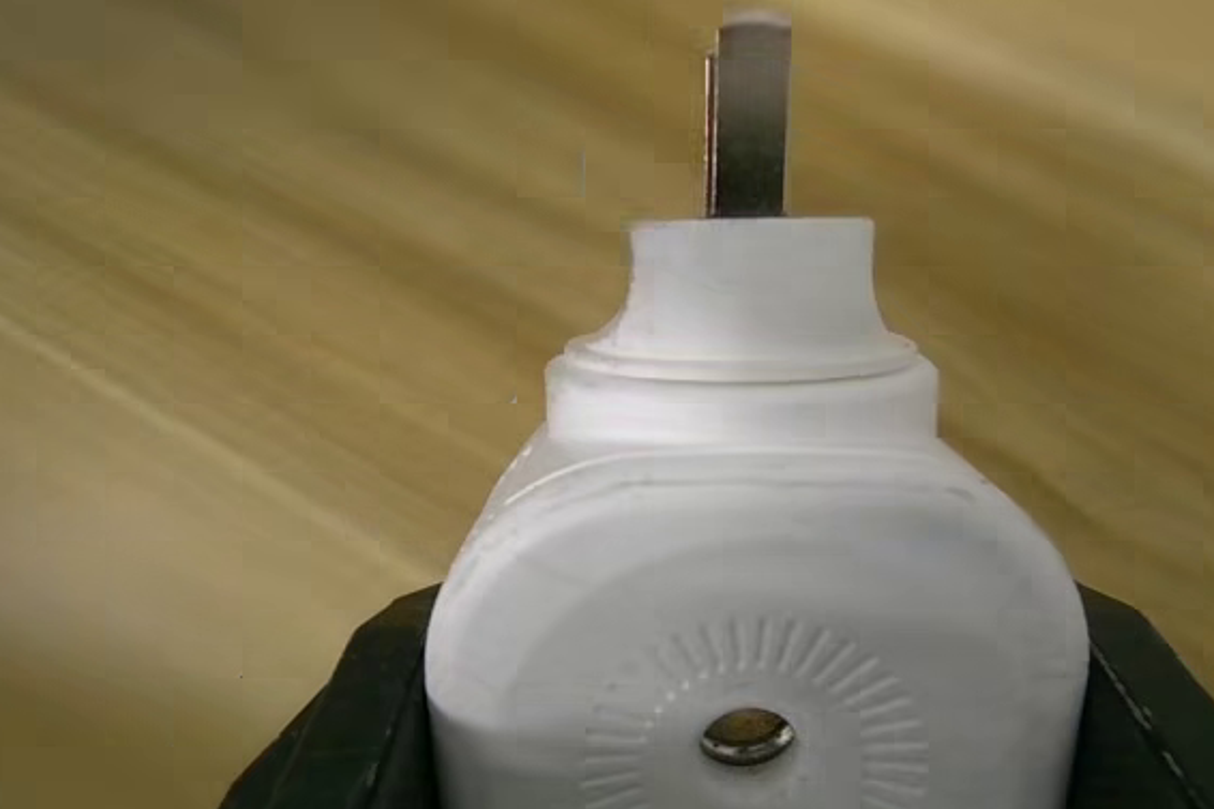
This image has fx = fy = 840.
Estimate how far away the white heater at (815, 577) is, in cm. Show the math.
Real size ≈ 5.3 cm
Opposite edges: (532, 440), (1079, 705)
Size in pixels = √((1079 − 532)² + (705 − 440)²) = 608 px
Distance = focal length × real size ÷ size in pixels = 840 × 5.3 ÷ 608 = 7.3 cm
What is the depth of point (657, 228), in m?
0.068
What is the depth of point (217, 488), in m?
0.176
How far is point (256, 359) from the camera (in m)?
0.179
